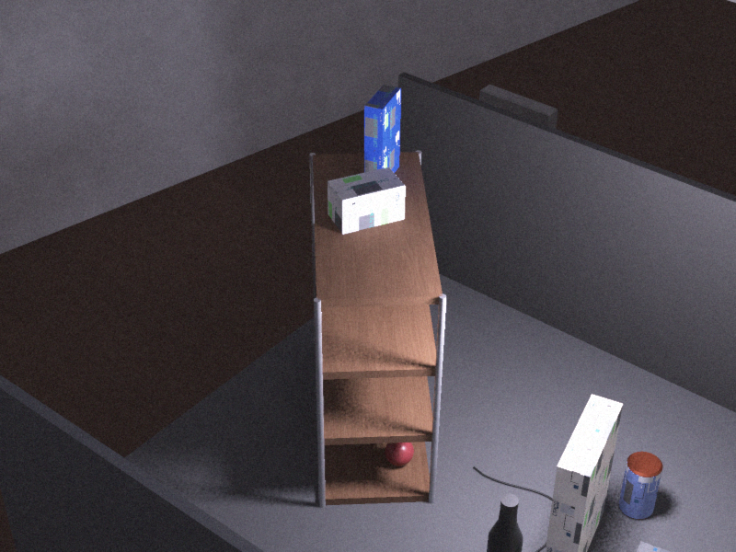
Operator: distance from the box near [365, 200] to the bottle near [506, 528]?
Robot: ~0.62 metres
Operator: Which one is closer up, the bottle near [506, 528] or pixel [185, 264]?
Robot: The bottle near [506, 528] is closer.
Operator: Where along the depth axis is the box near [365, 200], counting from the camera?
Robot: Looks like 2.15 metres.
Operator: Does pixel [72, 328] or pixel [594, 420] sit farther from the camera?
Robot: That would be pixel [72, 328].
